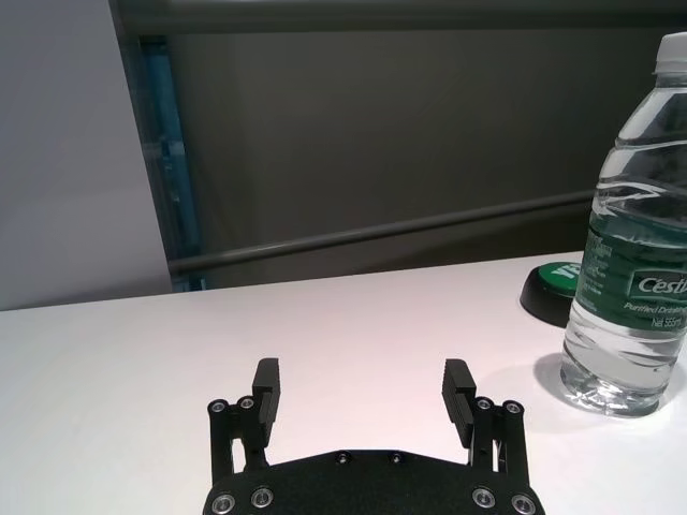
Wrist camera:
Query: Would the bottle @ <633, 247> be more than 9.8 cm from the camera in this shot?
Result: yes
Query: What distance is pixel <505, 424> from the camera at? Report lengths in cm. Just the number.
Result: 13.4
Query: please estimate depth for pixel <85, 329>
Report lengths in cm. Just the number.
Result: 42.4
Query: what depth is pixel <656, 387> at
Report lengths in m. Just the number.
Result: 0.267
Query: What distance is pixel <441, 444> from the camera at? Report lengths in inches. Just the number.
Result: 10.5
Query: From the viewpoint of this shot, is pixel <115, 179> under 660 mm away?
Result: yes
